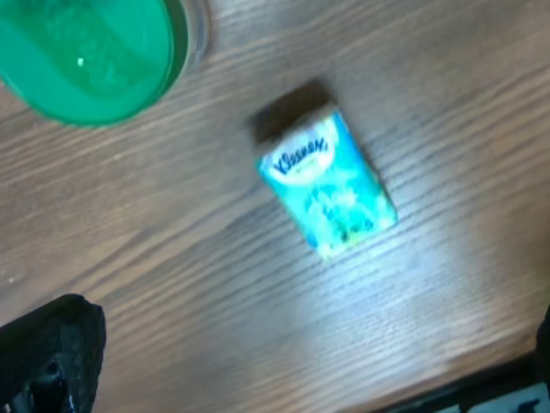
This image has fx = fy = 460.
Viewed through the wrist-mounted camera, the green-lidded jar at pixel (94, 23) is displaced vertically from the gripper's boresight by 1.8 inches up.
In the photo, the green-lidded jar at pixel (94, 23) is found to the left of the gripper.
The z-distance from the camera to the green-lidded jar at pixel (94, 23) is 6.1 inches.
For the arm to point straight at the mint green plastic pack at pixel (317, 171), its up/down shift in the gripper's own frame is 1.5 inches down.
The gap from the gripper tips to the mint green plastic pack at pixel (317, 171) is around 5.8 inches.
